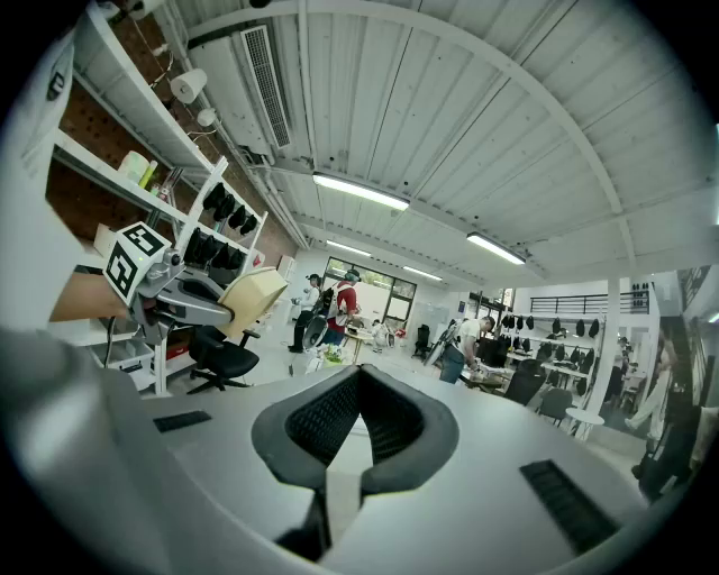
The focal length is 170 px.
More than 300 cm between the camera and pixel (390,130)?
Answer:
No
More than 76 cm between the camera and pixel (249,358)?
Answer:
Yes
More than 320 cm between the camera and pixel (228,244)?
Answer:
No
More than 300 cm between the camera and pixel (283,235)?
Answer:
Yes
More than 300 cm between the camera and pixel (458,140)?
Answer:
No
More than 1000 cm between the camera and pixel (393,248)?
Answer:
No
